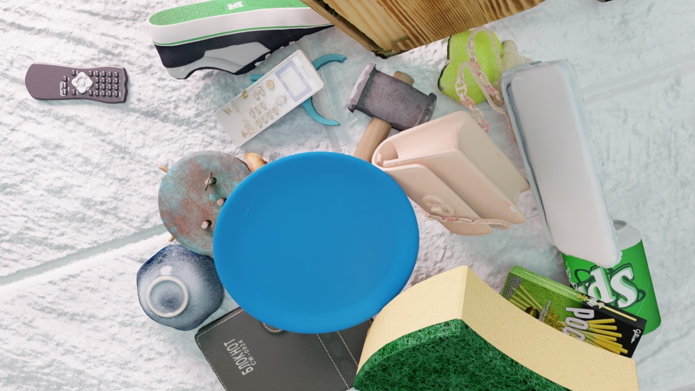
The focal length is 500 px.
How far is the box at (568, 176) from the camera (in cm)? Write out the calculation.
Edges: (534, 62), (588, 261)
Real size ≈ 21.8 cm
Size in the image = √((588 - 534)² + (261 - 62)²) = 206 px
Depth = focal length · real size / size in the image = 500 · 21.8 / 206 = 52.9 cm
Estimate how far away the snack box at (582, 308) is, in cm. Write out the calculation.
Edges: (504, 283), (639, 341)
Real size ≈ 17.1 cm
Size in the image = √((639 - 504)² + (341 - 283)²) = 147 px
Depth = focal length · real size / size in the image = 500 · 17.1 / 147 = 58.2 cm
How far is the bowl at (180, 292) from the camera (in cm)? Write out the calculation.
Edges: (137, 287), (223, 287)
Real size ≈ 10.6 cm
Size in the image = 223 - 137 = 86 px
Depth = focal length · real size / size in the image = 500 · 10.6 / 86 = 61.6 cm
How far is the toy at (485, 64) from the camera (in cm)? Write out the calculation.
Edges: (447, 62), (532, 62)
Real size ≈ 10.2 cm
Size in the image = 532 - 447 = 85 px
Depth = focal length · real size / size in the image = 500 · 10.2 / 85 = 60.0 cm
